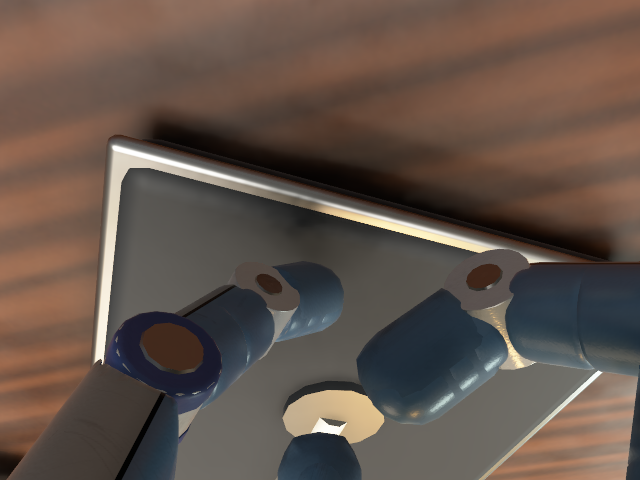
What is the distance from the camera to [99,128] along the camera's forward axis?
0.15 meters

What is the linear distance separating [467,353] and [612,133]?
0.339 feet

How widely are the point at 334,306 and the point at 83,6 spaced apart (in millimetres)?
98

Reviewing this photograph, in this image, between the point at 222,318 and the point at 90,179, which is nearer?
the point at 222,318

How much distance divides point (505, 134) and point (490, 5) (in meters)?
0.04

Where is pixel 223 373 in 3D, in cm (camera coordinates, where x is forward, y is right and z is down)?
(8.9, -1.7, 2.3)

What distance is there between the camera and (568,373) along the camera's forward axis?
0.19 meters

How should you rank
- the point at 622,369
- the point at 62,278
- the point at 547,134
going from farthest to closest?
1. the point at 62,278
2. the point at 547,134
3. the point at 622,369

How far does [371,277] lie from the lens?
6.12 inches

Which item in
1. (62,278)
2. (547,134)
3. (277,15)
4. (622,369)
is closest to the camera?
(622,369)

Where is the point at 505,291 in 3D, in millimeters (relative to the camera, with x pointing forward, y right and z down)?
(87, 32, 9)

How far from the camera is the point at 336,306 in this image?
12.7 cm

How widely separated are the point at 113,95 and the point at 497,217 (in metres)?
0.12

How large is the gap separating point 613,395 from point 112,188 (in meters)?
0.24

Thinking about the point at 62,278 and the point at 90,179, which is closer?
the point at 90,179

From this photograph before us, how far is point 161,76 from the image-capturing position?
0.14 meters

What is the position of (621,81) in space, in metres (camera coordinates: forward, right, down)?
(0.141, 0.084, -0.044)

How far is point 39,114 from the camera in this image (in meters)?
0.14

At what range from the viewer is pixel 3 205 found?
0.16 meters

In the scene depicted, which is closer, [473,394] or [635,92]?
[635,92]

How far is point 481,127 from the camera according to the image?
149 millimetres

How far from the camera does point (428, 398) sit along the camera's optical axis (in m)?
0.09

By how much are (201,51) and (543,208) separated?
0.12 m
